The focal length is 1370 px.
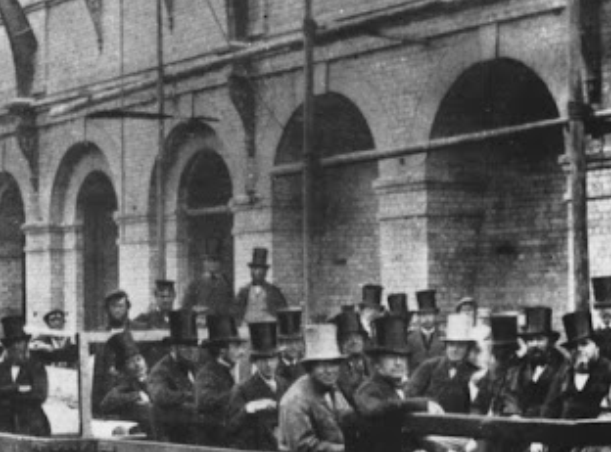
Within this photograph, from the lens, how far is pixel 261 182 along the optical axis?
16320 millimetres

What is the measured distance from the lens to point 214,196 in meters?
18.2

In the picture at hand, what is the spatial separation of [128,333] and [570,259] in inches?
172

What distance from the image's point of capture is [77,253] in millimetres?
19290

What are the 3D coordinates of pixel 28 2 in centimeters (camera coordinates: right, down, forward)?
(-353, -284, 1777)

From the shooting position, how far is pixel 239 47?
15.8 m

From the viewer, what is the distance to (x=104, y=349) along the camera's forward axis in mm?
10194

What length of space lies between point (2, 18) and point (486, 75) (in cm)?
617

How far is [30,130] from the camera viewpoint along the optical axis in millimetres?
18174

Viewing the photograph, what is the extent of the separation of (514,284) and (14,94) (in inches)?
284

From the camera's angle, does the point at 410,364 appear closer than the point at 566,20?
Yes

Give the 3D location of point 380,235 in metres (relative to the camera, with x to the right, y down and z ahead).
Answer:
(0.82, 0.11, 14.87)

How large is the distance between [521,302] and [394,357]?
289 inches

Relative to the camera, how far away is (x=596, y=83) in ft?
42.8

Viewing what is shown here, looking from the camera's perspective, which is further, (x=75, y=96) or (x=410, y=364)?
(x=75, y=96)

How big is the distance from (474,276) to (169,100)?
194 inches

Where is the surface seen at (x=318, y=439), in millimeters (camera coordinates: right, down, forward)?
(59, 988, 6314)

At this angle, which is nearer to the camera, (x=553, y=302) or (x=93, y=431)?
(x=93, y=431)

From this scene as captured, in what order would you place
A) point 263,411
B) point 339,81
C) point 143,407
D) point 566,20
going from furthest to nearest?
point 339,81 → point 566,20 → point 143,407 → point 263,411

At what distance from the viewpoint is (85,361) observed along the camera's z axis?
792 cm

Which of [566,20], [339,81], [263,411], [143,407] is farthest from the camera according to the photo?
[339,81]

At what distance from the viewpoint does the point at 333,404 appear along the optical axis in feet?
22.7

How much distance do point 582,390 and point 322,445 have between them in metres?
2.42
